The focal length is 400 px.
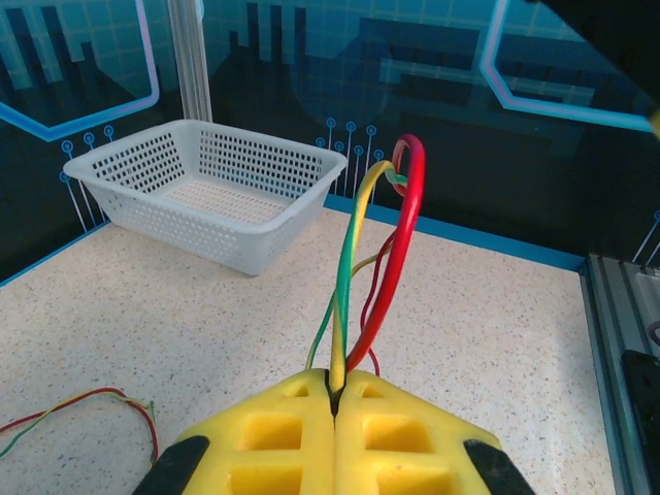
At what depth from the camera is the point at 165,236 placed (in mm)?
571

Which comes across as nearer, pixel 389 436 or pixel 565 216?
pixel 389 436

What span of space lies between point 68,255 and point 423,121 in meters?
0.562

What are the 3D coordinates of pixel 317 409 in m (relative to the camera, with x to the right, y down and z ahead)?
(-0.002, 0.029, 0.072)

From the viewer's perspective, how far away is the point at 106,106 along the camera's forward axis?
60.8cm

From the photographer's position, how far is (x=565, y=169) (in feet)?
1.926

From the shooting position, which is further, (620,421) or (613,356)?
(613,356)

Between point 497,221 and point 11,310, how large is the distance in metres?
0.698

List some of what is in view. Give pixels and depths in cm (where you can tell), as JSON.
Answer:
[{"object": "white basket", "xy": [259, 242], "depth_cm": 48.0}, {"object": "cables", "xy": [345, 260]}]

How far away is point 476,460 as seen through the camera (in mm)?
57

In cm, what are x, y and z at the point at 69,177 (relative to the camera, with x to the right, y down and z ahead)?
(-38.2, -10.1, 58.3)

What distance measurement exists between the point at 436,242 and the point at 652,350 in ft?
0.981

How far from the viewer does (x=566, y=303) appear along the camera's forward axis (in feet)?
1.747

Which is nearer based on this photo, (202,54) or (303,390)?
(303,390)

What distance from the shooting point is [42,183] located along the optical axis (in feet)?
1.798

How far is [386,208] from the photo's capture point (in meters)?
0.729

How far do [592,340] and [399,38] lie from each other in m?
0.482

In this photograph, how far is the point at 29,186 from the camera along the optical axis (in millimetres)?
532
